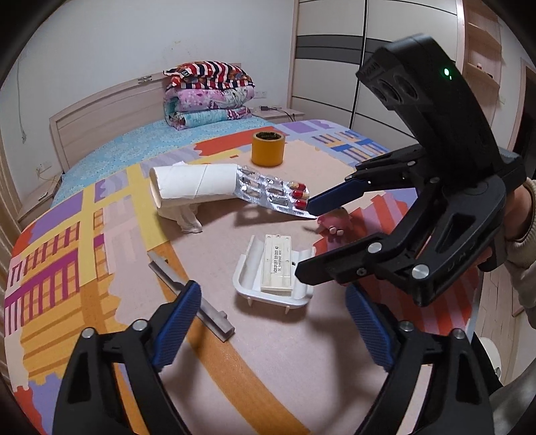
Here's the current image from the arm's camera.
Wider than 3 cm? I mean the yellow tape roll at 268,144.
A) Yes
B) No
A
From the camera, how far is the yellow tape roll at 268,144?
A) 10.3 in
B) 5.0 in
A
